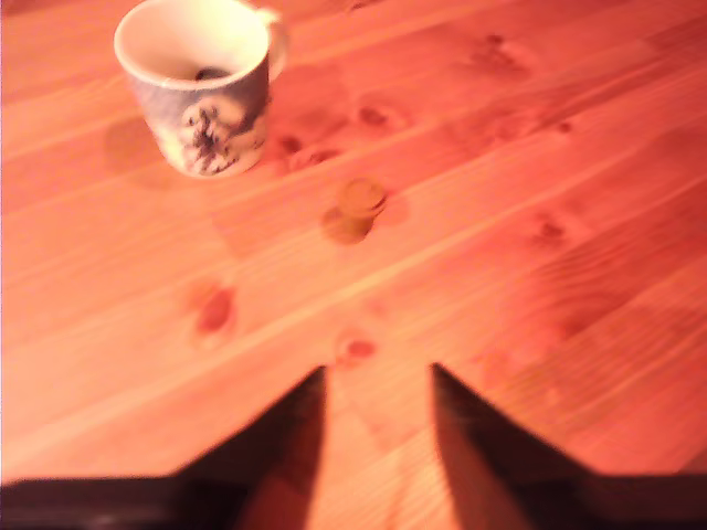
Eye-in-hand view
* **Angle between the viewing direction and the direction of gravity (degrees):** 30 degrees
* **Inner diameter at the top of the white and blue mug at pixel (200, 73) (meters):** 0.076 m
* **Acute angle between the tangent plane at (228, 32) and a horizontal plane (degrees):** 81 degrees
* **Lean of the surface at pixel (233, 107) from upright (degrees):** 4 degrees
